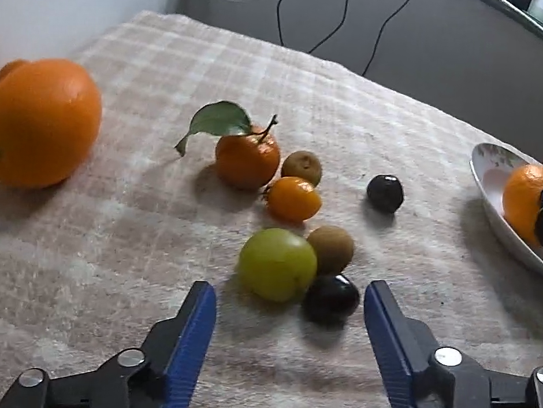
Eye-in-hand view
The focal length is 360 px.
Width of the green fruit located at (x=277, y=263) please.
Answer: It's about 3 centimeters across.
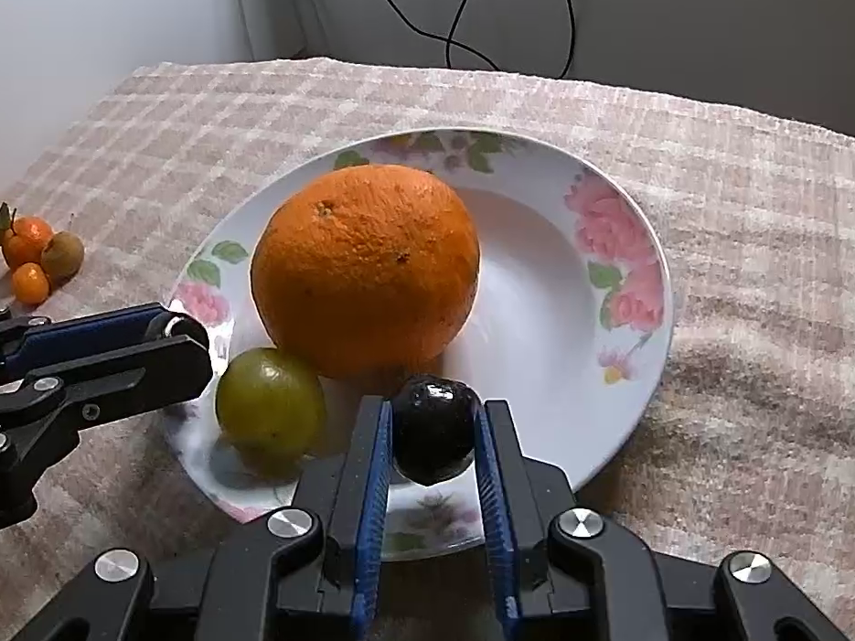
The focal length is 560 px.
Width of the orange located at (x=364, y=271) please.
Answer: It's about 7 centimeters across.
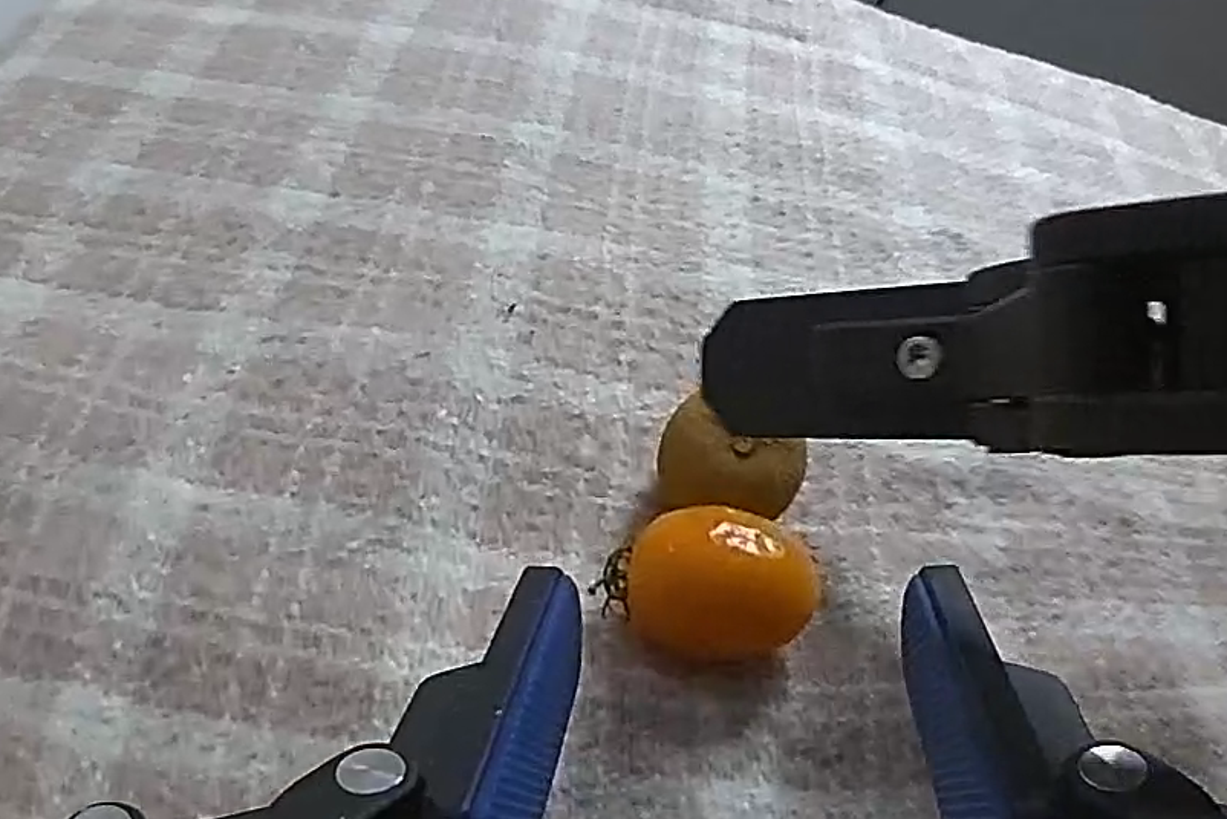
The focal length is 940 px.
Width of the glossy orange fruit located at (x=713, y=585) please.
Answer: It's about 3 centimeters across.
